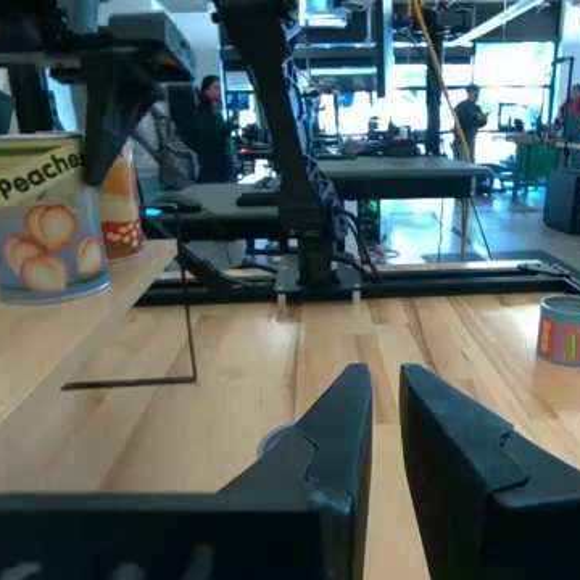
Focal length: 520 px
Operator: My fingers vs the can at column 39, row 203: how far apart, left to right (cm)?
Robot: 18.9 left
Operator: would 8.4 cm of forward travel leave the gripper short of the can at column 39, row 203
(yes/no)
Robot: Yes
